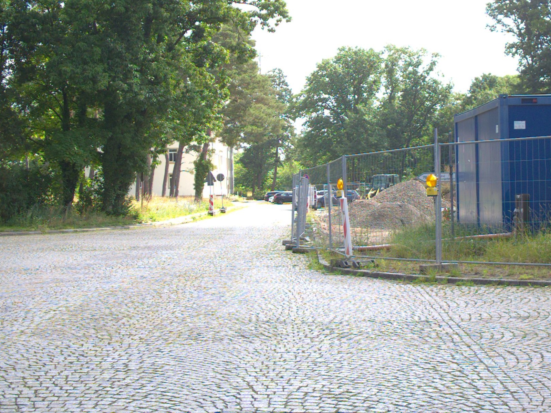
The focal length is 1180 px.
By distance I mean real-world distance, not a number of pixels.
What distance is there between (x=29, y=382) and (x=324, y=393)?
2.32m

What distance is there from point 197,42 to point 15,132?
9.58 m

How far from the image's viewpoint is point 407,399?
8.44 metres

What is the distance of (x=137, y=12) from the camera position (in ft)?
173

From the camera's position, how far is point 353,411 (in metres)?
8.10

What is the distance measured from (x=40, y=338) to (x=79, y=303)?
325cm

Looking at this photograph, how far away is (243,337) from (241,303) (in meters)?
3.36

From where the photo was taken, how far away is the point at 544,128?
21892 millimetres

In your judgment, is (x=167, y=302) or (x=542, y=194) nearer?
(x=167, y=302)

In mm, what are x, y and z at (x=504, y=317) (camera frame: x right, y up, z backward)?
(2560, -1231, -13165)

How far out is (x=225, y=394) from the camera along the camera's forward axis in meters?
8.63

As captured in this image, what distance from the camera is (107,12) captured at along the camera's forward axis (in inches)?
2227

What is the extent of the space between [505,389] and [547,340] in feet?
9.01

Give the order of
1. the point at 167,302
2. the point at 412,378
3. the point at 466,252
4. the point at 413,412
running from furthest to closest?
the point at 466,252 → the point at 167,302 → the point at 412,378 → the point at 413,412

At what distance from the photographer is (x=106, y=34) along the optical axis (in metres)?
51.7

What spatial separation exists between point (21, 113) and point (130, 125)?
525 centimetres

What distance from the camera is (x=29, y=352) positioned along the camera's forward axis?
35.4 feet

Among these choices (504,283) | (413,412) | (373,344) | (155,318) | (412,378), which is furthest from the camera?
(504,283)

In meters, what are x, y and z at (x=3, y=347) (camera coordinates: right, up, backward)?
(-2.57, -1.32, -11.18)

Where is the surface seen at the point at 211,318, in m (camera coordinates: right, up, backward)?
(-0.73, -1.28, -13.61)

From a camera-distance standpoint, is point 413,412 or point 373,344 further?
point 373,344

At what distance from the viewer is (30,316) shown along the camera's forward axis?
1368 cm

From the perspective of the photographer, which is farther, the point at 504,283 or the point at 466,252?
the point at 466,252
